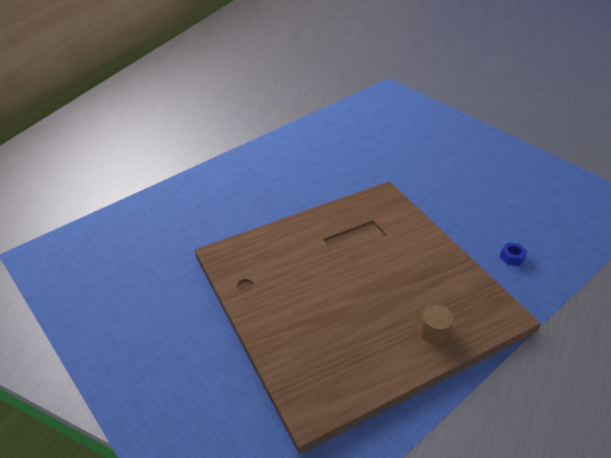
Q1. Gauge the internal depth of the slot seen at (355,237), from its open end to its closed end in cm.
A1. 0.4

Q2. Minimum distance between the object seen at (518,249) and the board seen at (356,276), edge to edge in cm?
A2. 2.9

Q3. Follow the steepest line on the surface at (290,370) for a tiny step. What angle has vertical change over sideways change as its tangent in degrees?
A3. 0

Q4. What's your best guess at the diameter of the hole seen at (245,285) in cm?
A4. 1.4

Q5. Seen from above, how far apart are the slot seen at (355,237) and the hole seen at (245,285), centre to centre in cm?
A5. 11.2

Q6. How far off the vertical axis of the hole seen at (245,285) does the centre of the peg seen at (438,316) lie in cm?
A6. 15.8

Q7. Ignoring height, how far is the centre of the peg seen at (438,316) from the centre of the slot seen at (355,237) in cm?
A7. 12.1

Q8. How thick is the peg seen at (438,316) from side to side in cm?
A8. 2.3

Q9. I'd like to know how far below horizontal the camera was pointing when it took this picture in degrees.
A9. 42

